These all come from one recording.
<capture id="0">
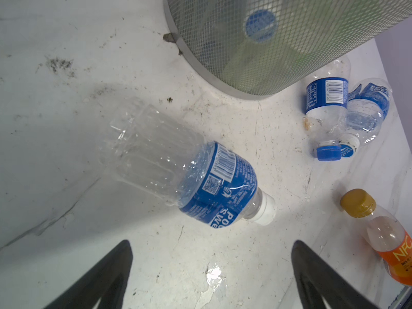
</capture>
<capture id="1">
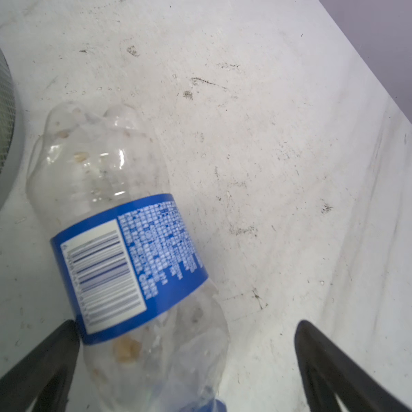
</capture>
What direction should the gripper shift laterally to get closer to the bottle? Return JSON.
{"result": "left"}
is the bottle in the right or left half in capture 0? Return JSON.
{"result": "right"}
